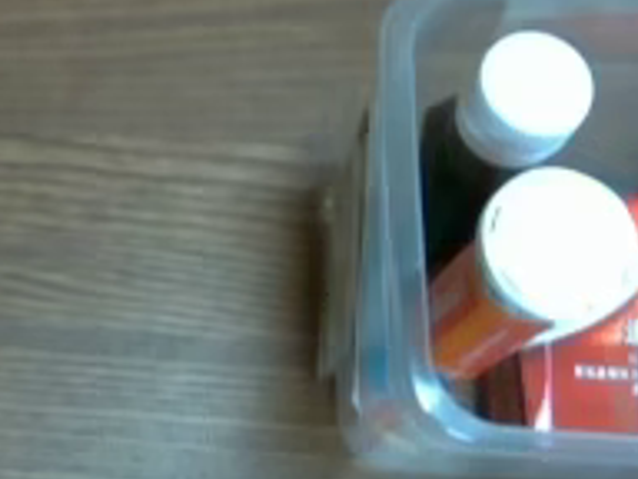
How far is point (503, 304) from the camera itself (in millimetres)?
248

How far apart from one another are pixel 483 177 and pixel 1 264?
0.159 metres

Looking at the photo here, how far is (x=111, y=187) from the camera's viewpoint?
37.7cm

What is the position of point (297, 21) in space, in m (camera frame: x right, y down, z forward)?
(-0.010, -0.082, 0.421)

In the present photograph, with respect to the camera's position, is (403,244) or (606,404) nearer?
(403,244)

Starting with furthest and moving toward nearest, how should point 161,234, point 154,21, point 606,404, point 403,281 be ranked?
point 154,21 → point 161,234 → point 606,404 → point 403,281

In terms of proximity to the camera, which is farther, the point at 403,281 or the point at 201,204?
the point at 201,204

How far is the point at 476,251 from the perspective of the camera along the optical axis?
247 mm

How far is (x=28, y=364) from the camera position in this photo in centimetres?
34.6

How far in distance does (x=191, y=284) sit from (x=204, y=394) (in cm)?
3.9

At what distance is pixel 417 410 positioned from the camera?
0.276 m

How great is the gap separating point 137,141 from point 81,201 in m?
0.031

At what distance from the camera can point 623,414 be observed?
1.138ft

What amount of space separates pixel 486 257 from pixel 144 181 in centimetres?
17.0

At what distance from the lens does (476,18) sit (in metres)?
0.324

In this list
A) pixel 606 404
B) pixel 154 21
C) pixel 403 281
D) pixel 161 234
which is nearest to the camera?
pixel 403 281

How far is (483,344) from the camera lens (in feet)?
0.900

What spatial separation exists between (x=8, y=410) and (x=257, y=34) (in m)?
0.170

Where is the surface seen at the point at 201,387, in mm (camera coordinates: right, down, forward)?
(-40, 49, 359)

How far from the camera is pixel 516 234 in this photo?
246 millimetres

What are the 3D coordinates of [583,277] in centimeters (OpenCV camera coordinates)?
(5.5, 0.9, 24.5)

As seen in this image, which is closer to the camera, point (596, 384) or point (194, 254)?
point (596, 384)
